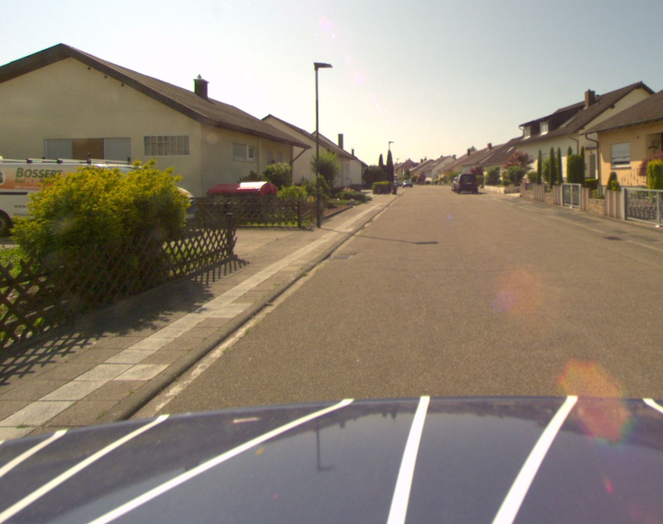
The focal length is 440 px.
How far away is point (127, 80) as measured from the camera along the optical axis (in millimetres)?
17092

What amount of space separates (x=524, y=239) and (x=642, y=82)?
30.4 metres

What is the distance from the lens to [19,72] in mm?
18169

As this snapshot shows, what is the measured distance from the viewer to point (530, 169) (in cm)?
3825

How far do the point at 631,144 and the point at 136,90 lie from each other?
22.6 meters

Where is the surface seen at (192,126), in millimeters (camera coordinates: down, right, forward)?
(-5255, -5106, 17500)

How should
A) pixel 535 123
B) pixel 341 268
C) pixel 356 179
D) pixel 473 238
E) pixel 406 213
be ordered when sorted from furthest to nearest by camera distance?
pixel 356 179
pixel 535 123
pixel 406 213
pixel 473 238
pixel 341 268

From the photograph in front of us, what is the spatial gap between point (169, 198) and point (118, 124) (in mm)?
13196

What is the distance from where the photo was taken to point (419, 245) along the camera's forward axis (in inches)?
411

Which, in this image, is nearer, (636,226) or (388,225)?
(636,226)

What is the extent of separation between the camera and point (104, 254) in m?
6.06

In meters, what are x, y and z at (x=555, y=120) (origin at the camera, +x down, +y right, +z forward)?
(-12.81, 20.85, 35.71)

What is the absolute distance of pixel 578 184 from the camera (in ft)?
64.5

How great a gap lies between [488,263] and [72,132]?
56.8 feet

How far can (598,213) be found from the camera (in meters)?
14.4

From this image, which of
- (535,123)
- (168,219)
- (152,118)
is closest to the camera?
(168,219)

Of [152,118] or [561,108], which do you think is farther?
[561,108]

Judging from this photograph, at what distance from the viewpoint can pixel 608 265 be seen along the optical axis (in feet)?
23.3

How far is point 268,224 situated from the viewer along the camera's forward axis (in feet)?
46.3

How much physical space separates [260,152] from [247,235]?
35.4 ft

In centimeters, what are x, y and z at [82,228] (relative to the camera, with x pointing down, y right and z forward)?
(-49, -288, 606)

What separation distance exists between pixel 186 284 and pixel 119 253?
1.51 meters

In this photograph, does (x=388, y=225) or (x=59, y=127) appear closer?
(x=388, y=225)
